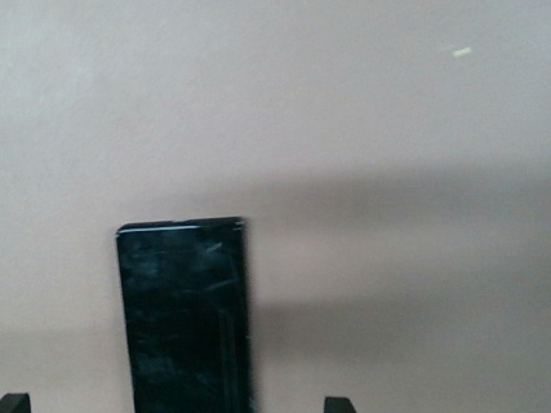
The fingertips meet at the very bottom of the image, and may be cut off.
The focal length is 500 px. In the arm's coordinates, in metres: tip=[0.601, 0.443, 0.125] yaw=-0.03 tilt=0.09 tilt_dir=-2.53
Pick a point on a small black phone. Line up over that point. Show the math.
Small black phone: pixel (181, 267)
Where the gripper would land: (208, 299)
Offset right in the picture ≈ -0.015 m
Offset up in the picture ≈ 0.018 m
Picture right, in the arm's axes = (cos(yaw), sin(yaw)) = (cos(-0.03), sin(-0.03)) = (1.000, -0.030)
Picture up, in the arm's axes = (-sin(yaw), cos(yaw)) = (0.030, 1.000)
Move = offset right * picture right + offset up * picture up = -0.015 * (1.000, -0.030) + 0.018 * (0.030, 1.000) = (-0.014, 0.018) m
Target = tip + move = (0.601, 0.443) + (-0.014, 0.018) = (0.587, 0.461) m
Length of the move = sqrt((-0.014)^2 + 0.018^2) = 0.023 m
Lined up to begin with (within 0.02 m)? 0.023 >= 0.02, so no
